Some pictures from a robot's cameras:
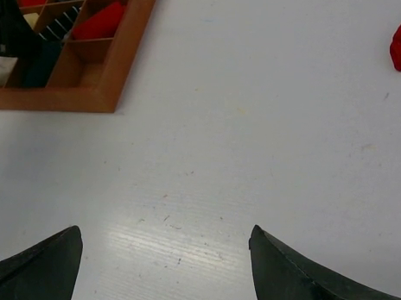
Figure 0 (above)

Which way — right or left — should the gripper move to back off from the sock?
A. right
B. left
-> A.
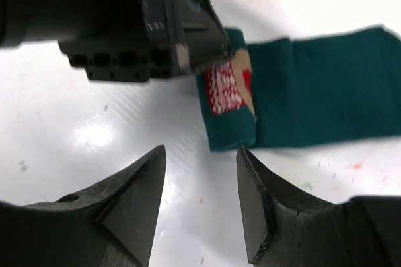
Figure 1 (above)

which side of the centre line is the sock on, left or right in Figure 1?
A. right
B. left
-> A.
